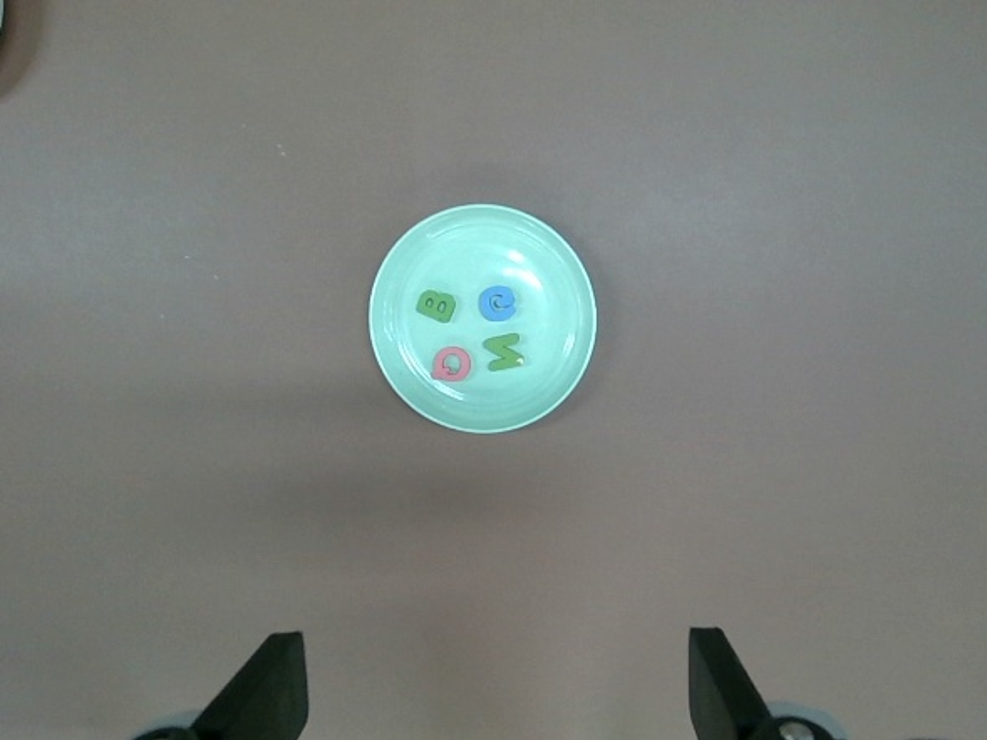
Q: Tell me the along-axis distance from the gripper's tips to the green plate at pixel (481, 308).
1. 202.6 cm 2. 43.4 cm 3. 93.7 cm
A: 2
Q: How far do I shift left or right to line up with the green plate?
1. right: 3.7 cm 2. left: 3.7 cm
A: 2
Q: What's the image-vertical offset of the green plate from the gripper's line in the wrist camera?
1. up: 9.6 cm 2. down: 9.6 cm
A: 1
